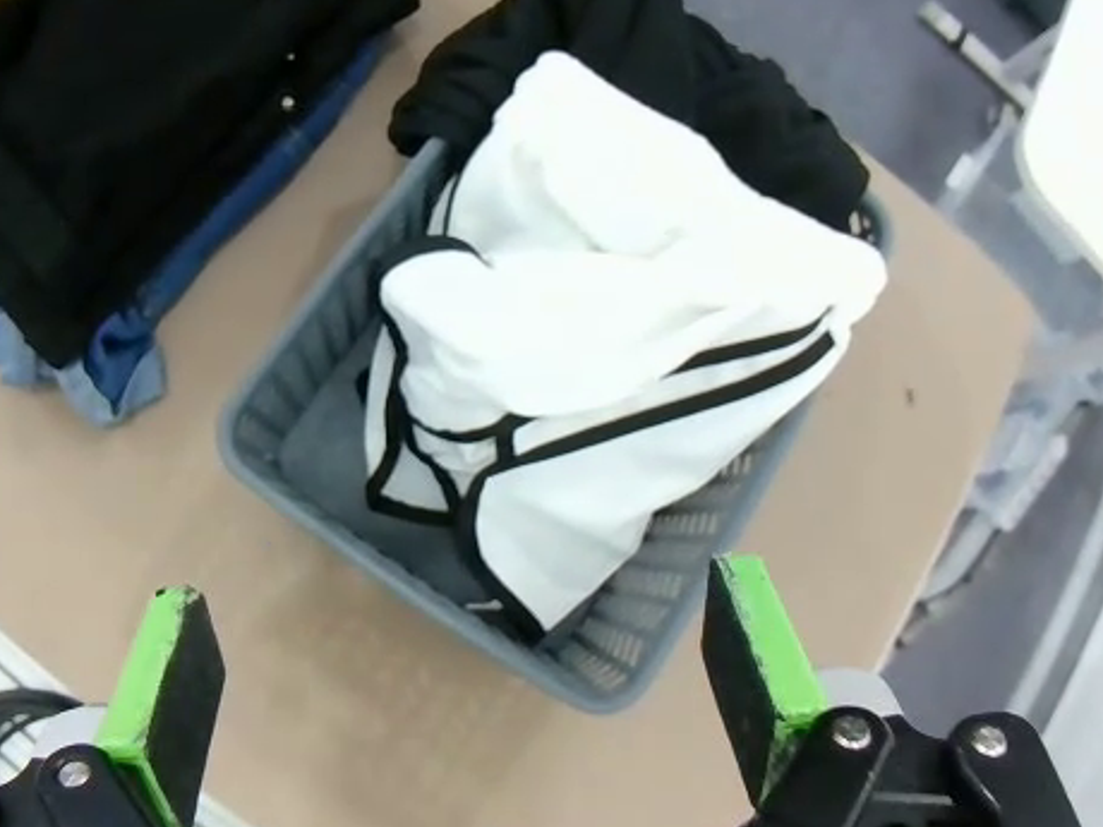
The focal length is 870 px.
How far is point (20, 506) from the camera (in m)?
0.455
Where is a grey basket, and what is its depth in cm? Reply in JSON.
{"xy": [600, 662], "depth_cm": 42.1}
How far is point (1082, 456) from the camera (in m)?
1.590
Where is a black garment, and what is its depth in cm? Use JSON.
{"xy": [87, 111], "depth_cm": 42.9}
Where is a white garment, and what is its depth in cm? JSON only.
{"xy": [605, 315], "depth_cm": 37.9}
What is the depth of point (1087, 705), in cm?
132.9
